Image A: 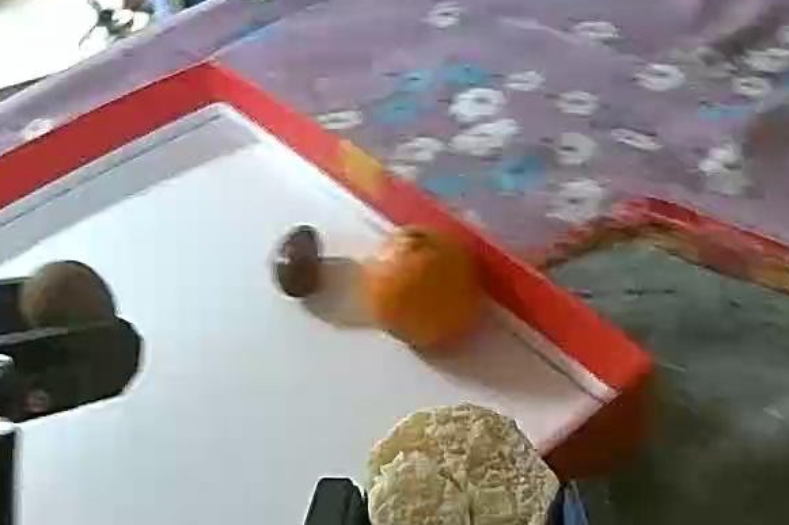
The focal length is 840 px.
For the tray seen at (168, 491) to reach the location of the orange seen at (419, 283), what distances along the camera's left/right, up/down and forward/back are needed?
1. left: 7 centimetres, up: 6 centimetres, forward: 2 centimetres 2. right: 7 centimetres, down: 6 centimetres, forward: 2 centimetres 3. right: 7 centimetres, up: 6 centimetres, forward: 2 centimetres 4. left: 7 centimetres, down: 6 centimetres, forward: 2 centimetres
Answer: 3.
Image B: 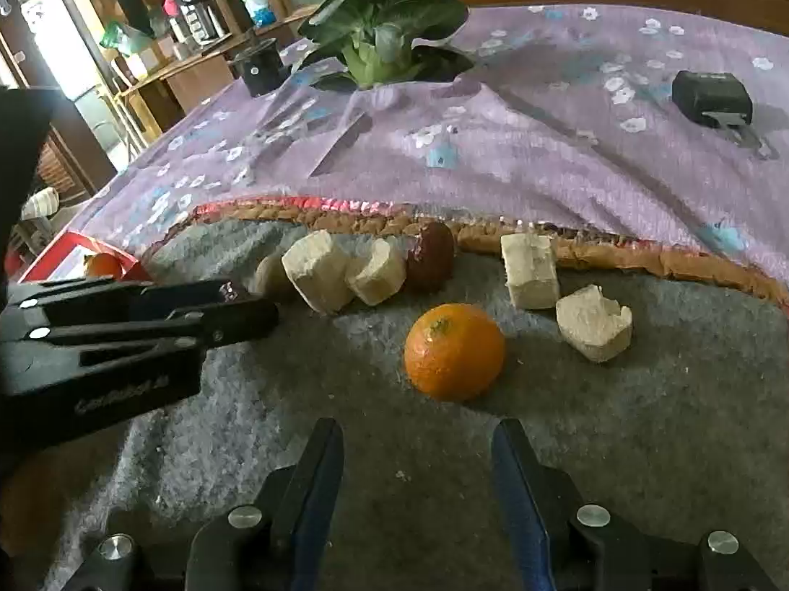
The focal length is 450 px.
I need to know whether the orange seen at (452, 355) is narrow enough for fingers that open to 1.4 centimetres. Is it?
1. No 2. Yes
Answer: 1.
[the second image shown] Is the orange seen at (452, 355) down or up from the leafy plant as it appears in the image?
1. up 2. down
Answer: 2.
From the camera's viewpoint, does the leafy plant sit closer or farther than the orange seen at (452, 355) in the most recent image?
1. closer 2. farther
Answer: 2.
